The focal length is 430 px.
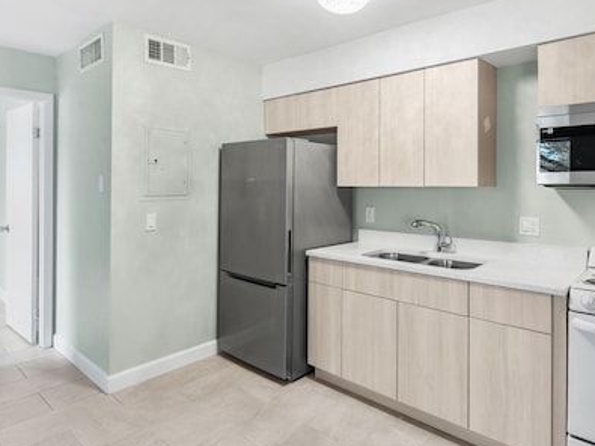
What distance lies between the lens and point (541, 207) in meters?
2.49

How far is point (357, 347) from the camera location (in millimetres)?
2793

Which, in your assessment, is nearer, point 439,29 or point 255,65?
point 439,29

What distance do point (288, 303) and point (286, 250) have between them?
0.36 m

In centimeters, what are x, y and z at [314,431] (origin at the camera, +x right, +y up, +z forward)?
(10, -116, 251)

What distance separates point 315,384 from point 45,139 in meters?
2.88

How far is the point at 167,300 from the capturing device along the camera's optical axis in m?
3.27

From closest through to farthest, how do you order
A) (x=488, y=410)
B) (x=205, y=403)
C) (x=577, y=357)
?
(x=577, y=357) → (x=488, y=410) → (x=205, y=403)

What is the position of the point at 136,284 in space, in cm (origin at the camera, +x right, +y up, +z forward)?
(-109, -40, 308)

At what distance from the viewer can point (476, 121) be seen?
242 centimetres

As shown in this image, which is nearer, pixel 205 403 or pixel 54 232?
pixel 205 403

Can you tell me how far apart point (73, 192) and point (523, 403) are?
329 centimetres

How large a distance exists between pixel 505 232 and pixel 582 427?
3.84 feet

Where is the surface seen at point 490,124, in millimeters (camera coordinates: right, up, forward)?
(1221, 625, 2570)

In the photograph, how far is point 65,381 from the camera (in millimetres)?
3194

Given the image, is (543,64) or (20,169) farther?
(20,169)

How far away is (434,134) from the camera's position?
2605mm

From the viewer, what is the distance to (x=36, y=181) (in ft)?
12.1

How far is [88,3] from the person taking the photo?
2531 mm

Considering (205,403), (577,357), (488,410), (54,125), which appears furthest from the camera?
(54,125)

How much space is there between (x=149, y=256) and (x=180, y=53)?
150cm

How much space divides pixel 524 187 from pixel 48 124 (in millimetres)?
3663

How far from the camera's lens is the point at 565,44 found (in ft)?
6.74
